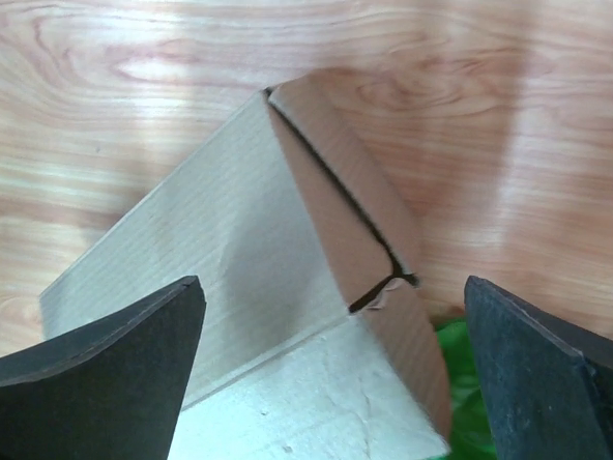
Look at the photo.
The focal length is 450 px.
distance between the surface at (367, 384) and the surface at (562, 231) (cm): 13.9
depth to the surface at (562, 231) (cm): 20.7
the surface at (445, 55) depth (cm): 18.8
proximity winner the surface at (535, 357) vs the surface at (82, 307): surface at (535, 357)
